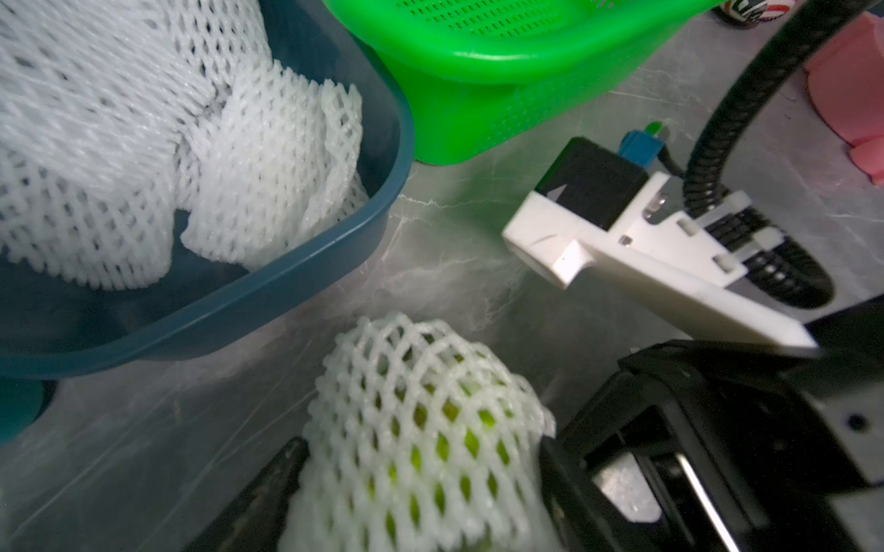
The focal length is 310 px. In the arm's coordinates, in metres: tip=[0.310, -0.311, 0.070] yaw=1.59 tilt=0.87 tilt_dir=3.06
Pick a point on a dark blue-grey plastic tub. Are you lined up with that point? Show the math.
Dark blue-grey plastic tub: pixel (62, 315)
Going straight down, the gripper lands at: (427, 452)
Gap right in the picture ≈ -0.155 m
Gap up in the picture ≈ 0.049 m
Picture right, in the arm's axes = (cos(yaw), sin(yaw)) = (cos(1.59), sin(1.59)) = (-0.019, 1.000)
Picture up, in the arm's axes = (-sin(yaw), cos(yaw)) = (-1.000, -0.019)
Move = gap right · picture right + gap up · picture up = -0.155 · (-0.019, 1.000) + 0.049 · (-1.000, -0.019) = (-0.046, -0.156) m
Goal = tip + move = (0.310, -0.311) + (-0.046, -0.156) = (0.264, -0.467) m
Length of the move = √((-0.046)² + (-0.156)²) = 0.163 m
Lined up (within 0.02 m)? 0.163 ≥ 0.02, so no
